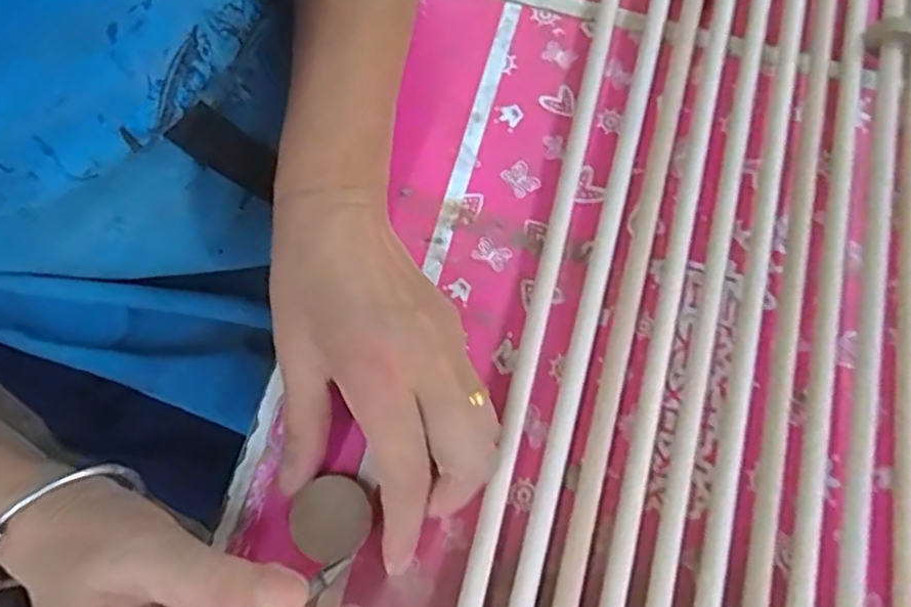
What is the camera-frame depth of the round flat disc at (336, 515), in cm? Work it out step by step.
Edge pixels: (331, 473), (331, 568)
Actual span across the view ≈ 4.2 cm
Span in the image = 568 - 473 = 95 px
Focal length ≈ 650 px
Depth = focal length * actual span / span in the image = 650 * 4.2 / 95 = 28.7 cm
